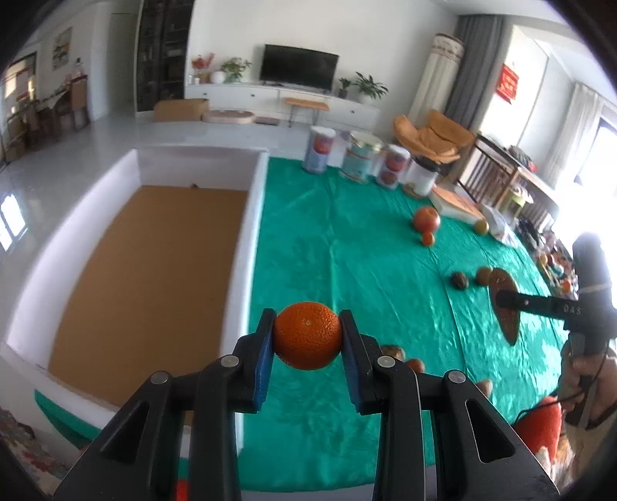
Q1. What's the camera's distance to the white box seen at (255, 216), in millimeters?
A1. 293 millimeters

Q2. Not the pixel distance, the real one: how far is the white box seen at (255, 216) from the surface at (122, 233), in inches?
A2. 11.0 inches

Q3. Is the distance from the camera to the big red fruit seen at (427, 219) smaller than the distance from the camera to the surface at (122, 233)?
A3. no

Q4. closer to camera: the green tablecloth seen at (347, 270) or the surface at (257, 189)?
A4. the surface at (257, 189)

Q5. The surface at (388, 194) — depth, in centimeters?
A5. 62.4 centimeters

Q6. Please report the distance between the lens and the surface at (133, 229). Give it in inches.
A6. 14.0 inches

